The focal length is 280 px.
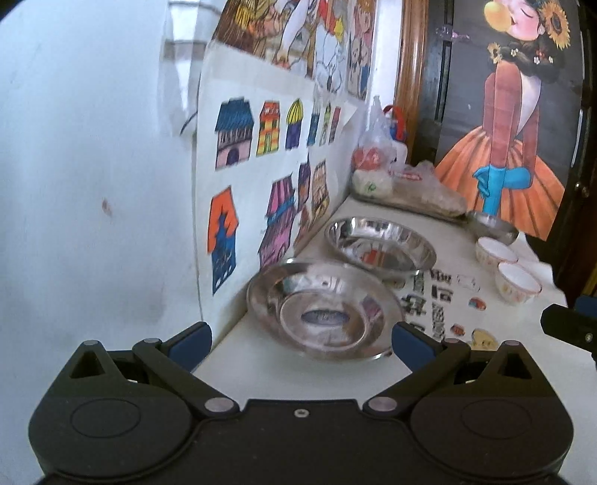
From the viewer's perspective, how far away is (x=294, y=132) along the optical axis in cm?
26.7

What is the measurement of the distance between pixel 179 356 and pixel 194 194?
10.1 centimetres

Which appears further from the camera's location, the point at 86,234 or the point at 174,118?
the point at 174,118

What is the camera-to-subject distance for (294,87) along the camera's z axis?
0.773 ft

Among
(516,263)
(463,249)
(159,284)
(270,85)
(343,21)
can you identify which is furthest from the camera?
(463,249)

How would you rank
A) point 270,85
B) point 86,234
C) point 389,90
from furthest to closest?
point 389,90 → point 270,85 → point 86,234

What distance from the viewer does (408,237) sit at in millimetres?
420

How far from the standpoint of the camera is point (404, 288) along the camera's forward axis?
34.1 centimetres

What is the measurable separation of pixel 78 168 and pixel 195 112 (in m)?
0.077

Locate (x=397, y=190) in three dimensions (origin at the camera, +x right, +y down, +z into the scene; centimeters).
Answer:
(21.8, -14.9, 59.3)

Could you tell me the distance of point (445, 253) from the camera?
0.445 meters

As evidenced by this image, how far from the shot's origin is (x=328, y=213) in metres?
0.489

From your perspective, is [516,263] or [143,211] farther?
[516,263]

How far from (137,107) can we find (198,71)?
1.82 inches

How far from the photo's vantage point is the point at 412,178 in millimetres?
589

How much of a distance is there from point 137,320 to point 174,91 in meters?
0.127

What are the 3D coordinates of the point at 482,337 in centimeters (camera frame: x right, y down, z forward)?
(21.2, 9.4, 26.7)

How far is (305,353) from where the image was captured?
0.694 ft

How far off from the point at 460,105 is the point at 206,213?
99.3 centimetres

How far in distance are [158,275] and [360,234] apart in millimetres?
334

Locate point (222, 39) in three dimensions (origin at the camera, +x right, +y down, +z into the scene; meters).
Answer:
(-0.048, -0.134, 0.128)

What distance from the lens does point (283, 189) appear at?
0.283m

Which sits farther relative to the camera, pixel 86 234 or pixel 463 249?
pixel 463 249
